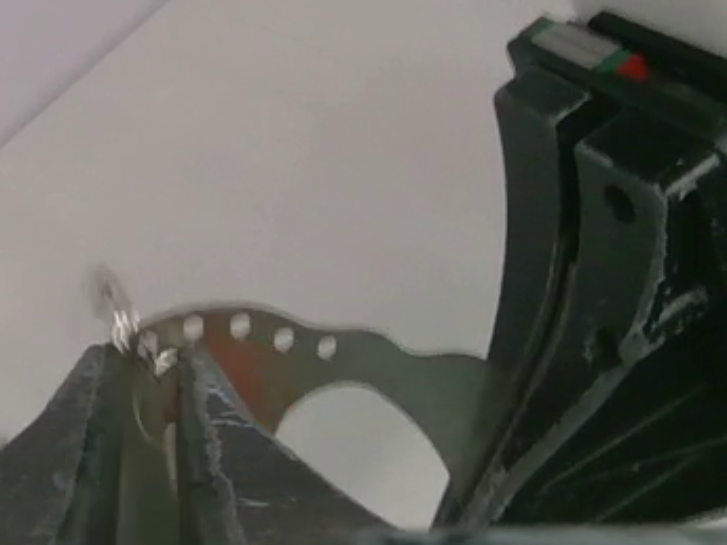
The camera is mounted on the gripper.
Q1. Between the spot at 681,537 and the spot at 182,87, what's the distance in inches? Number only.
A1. 31.0

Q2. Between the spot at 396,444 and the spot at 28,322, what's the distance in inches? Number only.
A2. 11.3

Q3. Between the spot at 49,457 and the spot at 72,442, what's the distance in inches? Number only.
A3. 0.2

